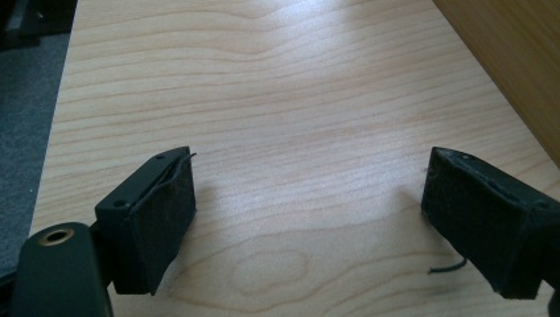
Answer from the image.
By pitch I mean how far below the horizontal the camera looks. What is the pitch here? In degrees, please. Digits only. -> 64
